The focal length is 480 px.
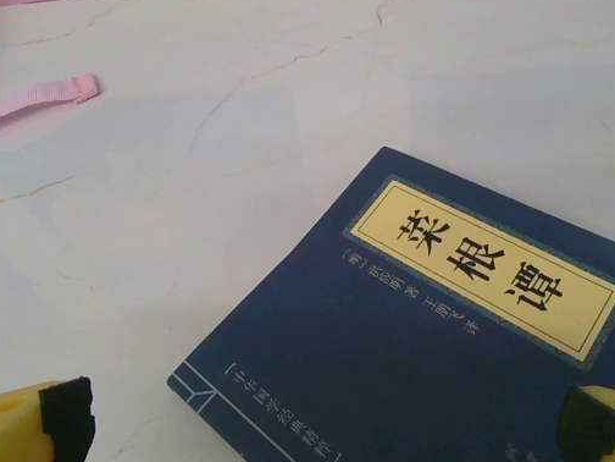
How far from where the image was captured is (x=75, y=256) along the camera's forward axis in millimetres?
217

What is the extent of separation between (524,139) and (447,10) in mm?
130

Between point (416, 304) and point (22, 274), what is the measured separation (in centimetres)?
17.2

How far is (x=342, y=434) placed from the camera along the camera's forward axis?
14.4 centimetres

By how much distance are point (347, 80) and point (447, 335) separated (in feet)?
0.552

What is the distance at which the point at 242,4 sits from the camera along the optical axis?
1.152ft

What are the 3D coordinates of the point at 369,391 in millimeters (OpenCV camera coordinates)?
(20, 51, 150)

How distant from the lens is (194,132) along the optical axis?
262 millimetres

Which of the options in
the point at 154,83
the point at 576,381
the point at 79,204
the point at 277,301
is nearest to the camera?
the point at 576,381

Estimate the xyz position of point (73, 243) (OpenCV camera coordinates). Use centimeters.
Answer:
(-10.8, 0.6, 22.2)

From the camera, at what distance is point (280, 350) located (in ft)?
0.538

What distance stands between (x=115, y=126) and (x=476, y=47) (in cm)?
21.3

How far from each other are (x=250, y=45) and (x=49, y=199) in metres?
0.156

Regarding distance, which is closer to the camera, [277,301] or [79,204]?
[277,301]

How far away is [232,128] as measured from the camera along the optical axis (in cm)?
25.9

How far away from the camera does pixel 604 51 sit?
258 mm

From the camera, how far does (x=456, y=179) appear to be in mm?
195

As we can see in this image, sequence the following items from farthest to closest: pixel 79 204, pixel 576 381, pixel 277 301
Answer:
pixel 79 204 > pixel 277 301 > pixel 576 381

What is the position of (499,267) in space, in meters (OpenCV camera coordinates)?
(0.069, 0.013, 0.169)

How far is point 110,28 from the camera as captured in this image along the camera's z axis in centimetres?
35.5

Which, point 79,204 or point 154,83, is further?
point 154,83

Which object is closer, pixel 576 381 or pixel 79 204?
pixel 576 381
